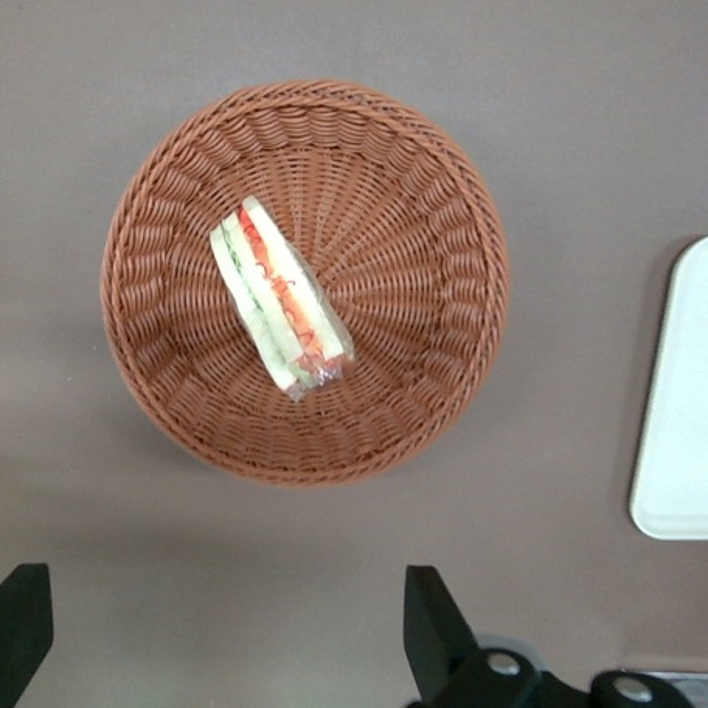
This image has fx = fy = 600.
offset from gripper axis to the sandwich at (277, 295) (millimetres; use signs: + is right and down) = (13, -68)
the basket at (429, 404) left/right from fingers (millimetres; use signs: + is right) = 131
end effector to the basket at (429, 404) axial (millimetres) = 301
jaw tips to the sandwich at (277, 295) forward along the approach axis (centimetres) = 24.3
